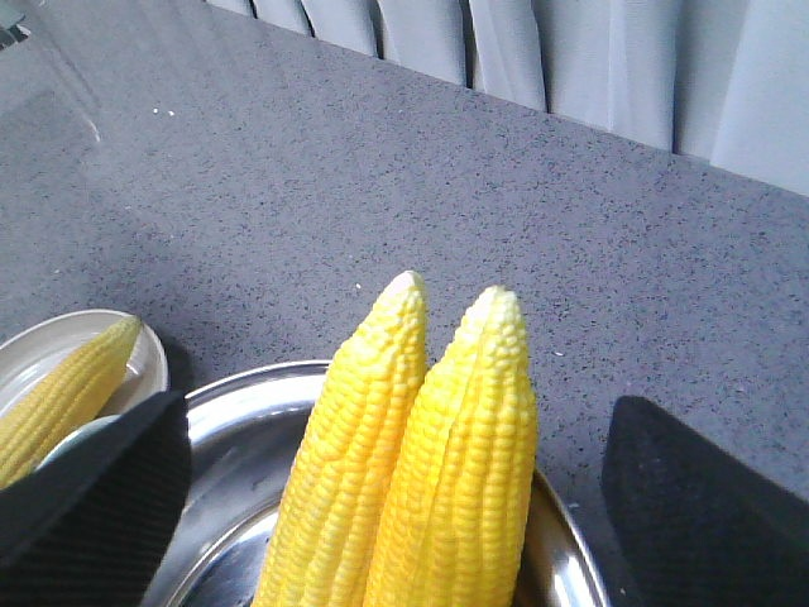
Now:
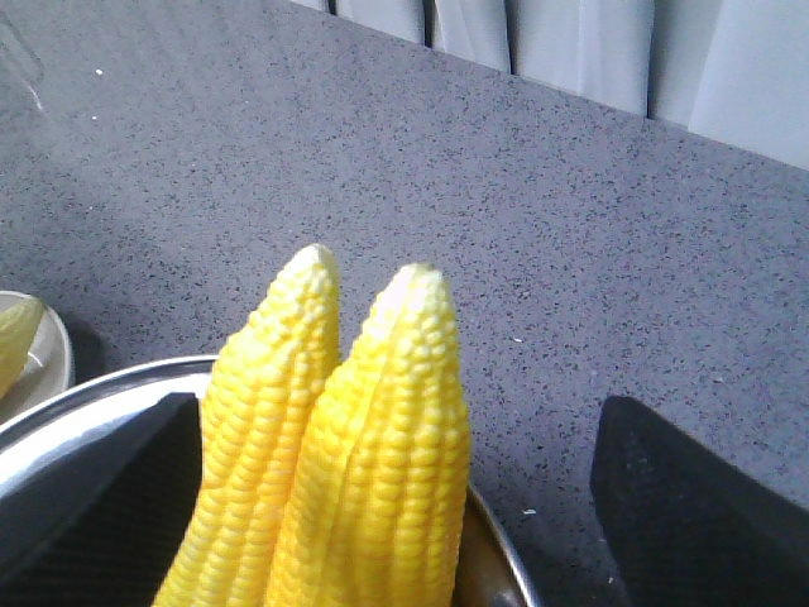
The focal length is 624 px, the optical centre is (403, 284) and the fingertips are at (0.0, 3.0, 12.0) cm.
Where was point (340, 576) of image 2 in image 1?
[442, 522]
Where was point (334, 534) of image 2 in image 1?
[438, 489]
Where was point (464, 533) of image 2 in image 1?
[532, 496]
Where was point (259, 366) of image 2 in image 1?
[370, 365]
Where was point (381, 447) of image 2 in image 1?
[473, 422]
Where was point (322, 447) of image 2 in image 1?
[428, 423]
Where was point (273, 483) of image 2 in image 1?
[379, 457]
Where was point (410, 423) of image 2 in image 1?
[495, 404]
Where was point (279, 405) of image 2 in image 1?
[385, 395]
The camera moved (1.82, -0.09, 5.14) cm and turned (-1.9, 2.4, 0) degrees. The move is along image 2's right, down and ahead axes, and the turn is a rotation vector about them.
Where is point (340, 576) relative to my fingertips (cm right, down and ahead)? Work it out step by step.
Same point in image 1: (442, 522)
Lens distortion: small
With the camera's turn undone = (442, 522) rotated by (1.9, -2.4, 0) degrees = (416, 498)
Shift in y = 498 - 576 = -78 px
Pixels from centre = 498 - 284 = 214 px
Depth = (focal length × move down - pixels from centre × move ahead) / shift = (624 × (-0.09) - 214 × 5.14) / (-78) = (-56.16 - 1099.96) / (-78) = -1156.12 / (-78) = 14.8 cm
Right of the camera = (x - centre x) × depth / focal length = (340 - 403) × 14.8 / 624 = -1.5 cm
Down from the camera = (y - centre y) × depth / focal length = (576 - 284) × 14.8 / 624 = 6.9 cm
Offset = (right, down, depth) - fingertips = (-1.5, 6.9, 14.8) - (0.0, 3.0, 12.0) = (-1.5, 3.9, 2.8) cm
Between the fingers? no
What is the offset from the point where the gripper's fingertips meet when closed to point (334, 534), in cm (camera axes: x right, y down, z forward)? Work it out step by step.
Same point in image 1: (438, 489)
Lens distortion: small
With the camera's turn undone = (438, 489) rotated by (1.9, -2.4, 0) degrees = (412, 466)
Shift in x = 412 - 334 = 78 px
Pixels from centre = 412 - 403 = 9 px
Depth = (focal length × move right - pixels from centre × move ahead) / shift = (624 × 1.82 - 9 × 5.14) / 78 = (1135.68 - 46.26) / 78 = 1089.42 / 78 = 14.0 cm
Right of the camera = (x - centre x) × depth / focal length = (334 - 403) × 14.0 / 624 = -1.5 cm
Down from the camera = (y - centre y) × depth / focal length = (534 - 284) × 14.0 / 624 = 5.6 cm
Offset = (right, down, depth) - fingertips = (-1.5, 5.6, 14.0) - (0.0, 3.0, 12.0) = (-1.5, 2.6, 2.0) cm
Between the fingers? no
